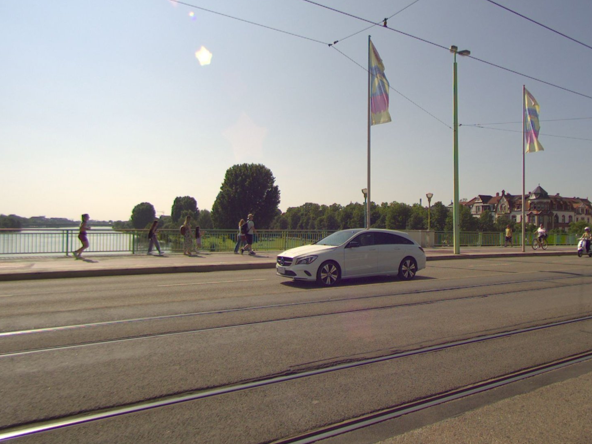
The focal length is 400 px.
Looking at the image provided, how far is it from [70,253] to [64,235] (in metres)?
0.95

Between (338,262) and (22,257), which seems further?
(22,257)

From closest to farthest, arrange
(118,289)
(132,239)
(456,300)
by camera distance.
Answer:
1. (456,300)
2. (118,289)
3. (132,239)

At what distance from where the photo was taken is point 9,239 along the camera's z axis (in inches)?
637

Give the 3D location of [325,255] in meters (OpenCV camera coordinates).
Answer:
(0.78, 0.82, 10.43)

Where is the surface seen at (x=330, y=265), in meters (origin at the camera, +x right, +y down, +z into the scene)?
(0.90, 1.08, 10.33)

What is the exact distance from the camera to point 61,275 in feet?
40.5

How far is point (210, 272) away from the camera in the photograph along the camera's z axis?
1308cm

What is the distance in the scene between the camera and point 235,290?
9.27 meters

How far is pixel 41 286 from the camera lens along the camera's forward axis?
395 inches

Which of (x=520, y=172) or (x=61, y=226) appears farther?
(x=520, y=172)

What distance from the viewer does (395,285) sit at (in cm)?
892

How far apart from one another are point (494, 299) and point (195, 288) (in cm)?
650

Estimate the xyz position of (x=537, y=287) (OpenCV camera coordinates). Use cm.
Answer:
(550, 143, 890)

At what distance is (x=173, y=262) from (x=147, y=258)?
152cm

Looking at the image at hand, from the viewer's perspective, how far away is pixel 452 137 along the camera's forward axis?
21.4 metres

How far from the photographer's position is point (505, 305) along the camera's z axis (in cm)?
676

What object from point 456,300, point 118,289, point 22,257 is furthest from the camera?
point 22,257

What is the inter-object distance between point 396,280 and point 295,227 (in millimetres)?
12654

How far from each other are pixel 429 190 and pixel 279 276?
58.9 ft

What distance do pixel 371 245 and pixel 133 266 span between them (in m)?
7.74

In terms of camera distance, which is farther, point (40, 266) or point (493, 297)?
point (40, 266)

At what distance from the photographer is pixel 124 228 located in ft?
58.7
